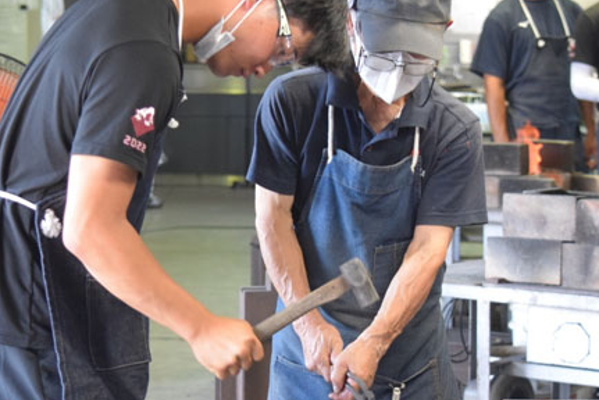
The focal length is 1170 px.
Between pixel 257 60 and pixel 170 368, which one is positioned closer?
pixel 257 60

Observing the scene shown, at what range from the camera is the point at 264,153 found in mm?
2112

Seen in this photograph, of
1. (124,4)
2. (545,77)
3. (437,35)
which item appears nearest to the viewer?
(124,4)

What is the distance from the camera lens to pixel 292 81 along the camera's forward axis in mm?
2140

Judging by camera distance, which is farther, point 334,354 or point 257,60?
point 334,354

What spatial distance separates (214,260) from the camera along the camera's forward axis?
25.1ft

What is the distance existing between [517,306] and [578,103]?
79.0 inches

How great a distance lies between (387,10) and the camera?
6.59ft

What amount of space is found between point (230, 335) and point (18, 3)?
7.87m

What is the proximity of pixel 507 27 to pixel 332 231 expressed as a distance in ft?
8.59

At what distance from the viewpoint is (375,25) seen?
203 centimetres

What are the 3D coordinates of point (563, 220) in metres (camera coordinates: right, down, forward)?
(0.68, 0.05, 3.02)

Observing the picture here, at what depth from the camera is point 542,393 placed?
382cm

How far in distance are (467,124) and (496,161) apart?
1.69m

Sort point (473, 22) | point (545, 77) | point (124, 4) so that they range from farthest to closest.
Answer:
point (473, 22) > point (545, 77) > point (124, 4)

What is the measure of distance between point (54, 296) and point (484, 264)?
2068 mm

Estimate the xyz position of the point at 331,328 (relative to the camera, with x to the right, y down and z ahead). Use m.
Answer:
(0.06, 0.23, 2.09)

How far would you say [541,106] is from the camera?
4566 mm

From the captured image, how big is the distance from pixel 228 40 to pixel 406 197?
0.59 meters

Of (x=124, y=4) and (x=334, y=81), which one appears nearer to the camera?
(x=124, y=4)

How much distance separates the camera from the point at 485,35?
14.9ft

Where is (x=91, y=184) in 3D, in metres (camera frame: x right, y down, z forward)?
(-0.27, -0.02, 1.50)

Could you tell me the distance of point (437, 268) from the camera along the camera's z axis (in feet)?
6.95
